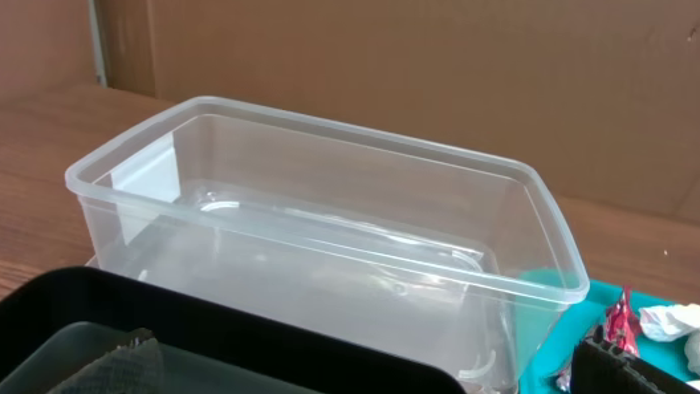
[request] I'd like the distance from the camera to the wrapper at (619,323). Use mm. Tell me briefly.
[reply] The camera is separated from the wrapper at (619,323) by 326 mm.
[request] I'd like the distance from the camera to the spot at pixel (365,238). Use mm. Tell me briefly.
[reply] The camera is separated from the spot at pixel (365,238) by 417 mm.
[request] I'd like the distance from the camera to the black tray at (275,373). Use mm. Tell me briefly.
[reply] The camera is separated from the black tray at (275,373) by 268 mm.
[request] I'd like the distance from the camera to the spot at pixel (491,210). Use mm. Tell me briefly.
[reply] The camera is separated from the spot at pixel (491,210) by 391 mm.
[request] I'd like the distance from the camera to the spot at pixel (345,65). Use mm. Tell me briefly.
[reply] The camera is separated from the spot at pixel (345,65) by 585 mm.
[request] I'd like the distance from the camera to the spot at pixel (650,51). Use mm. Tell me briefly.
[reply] The camera is separated from the spot at pixel (650,51) by 484 mm.
